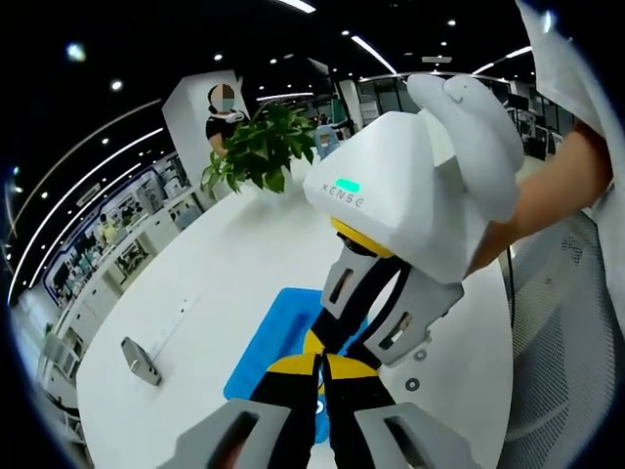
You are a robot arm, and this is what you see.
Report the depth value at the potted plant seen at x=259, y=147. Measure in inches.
~19.4 inches

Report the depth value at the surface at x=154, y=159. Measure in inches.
~113.2 inches

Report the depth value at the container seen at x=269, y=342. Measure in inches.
~9.5 inches

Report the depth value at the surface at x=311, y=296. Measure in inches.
~10.6 inches

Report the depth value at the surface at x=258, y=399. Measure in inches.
~2.2 inches

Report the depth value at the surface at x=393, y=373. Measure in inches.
~7.7 inches

